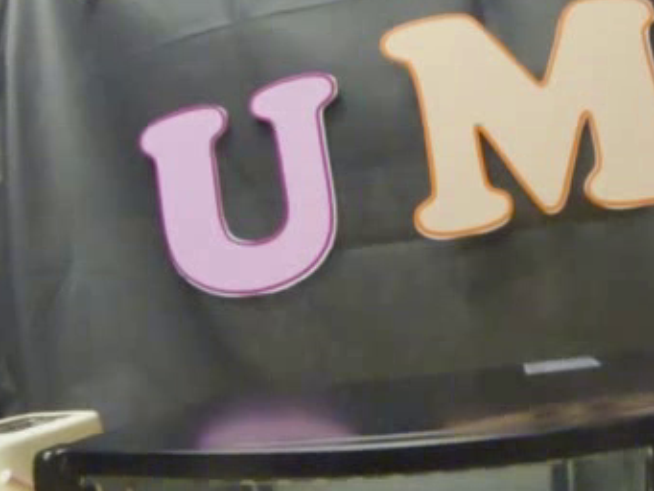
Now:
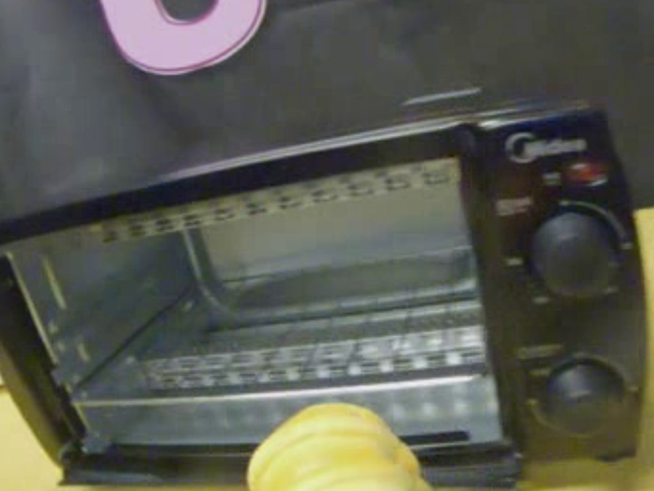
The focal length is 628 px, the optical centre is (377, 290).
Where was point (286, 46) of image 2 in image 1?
[350, 285]
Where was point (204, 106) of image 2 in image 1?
[254, 334]
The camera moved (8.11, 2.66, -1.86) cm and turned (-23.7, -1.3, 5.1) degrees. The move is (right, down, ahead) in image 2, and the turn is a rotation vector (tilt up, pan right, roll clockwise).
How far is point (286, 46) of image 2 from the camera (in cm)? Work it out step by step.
Match in image 1: (350, 285)
Lens distortion: too large to triangulate
Depth by eye ≈ 69.7 cm
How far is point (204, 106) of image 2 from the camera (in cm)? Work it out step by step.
Match in image 1: (254, 334)
Lens distortion: too large to triangulate
Depth by eye ≈ 75.9 cm
